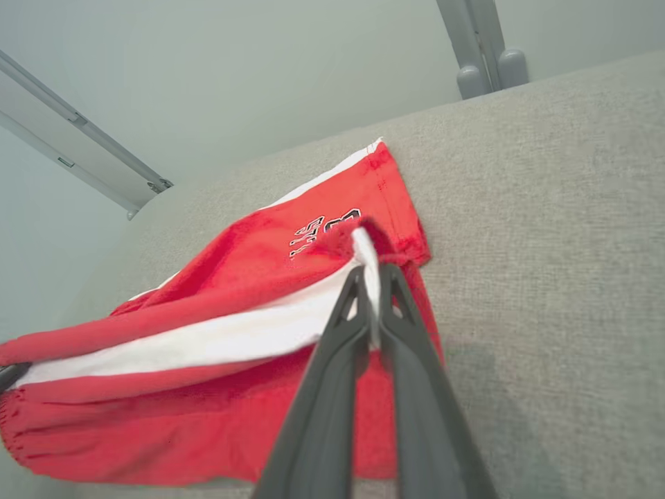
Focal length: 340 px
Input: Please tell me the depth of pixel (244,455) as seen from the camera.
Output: ~186 mm
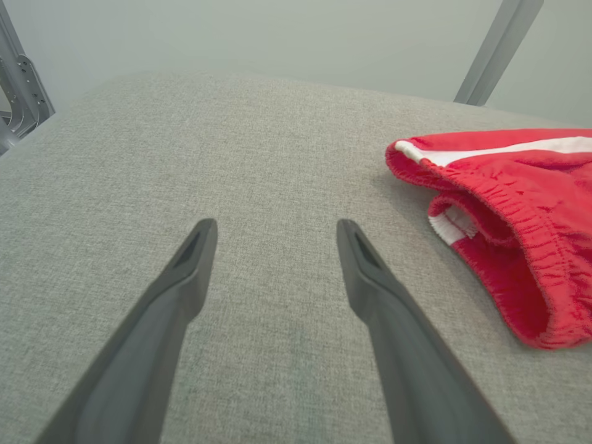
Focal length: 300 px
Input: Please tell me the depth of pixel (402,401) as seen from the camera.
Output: ~64 mm
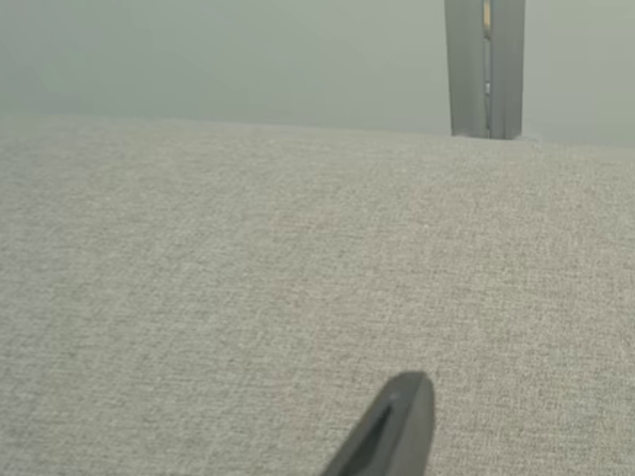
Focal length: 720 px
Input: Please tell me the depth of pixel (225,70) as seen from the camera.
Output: ~786 mm
